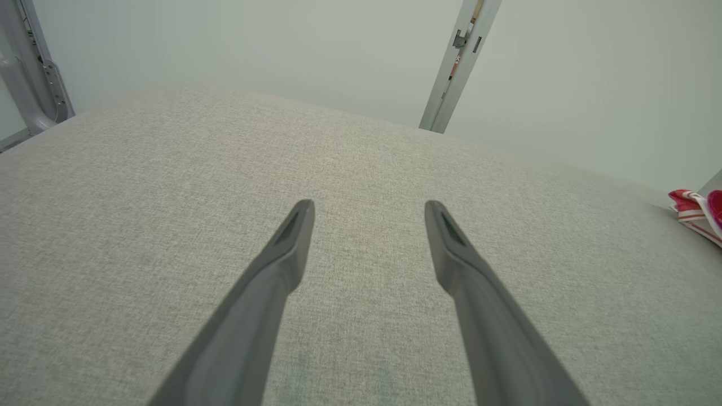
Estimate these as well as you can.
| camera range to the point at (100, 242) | 6.9 inches |
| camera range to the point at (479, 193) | 12.3 inches |
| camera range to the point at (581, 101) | 27.9 inches |
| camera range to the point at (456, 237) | 3.3 inches |
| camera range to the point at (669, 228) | 14.4 inches |
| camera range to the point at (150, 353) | 5.5 inches |
